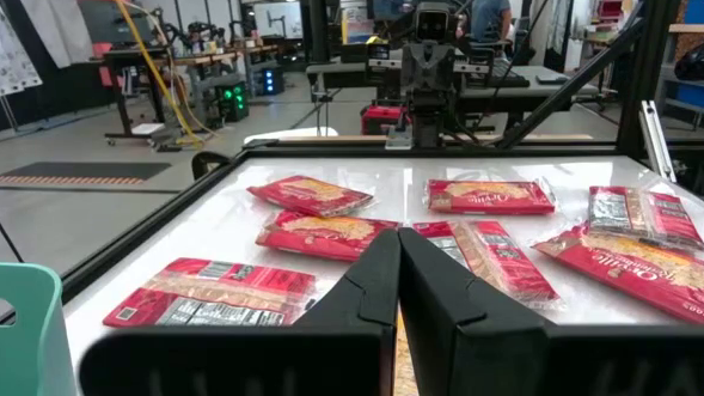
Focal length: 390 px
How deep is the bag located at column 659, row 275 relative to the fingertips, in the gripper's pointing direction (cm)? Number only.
20.1
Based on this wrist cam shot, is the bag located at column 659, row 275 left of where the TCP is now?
no
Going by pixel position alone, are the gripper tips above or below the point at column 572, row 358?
above
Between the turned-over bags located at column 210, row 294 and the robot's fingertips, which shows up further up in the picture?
the robot's fingertips
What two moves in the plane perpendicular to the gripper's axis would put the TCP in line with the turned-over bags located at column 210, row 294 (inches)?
5.9 to the left and 6.3 down
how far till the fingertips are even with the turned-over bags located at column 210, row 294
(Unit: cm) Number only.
20.1
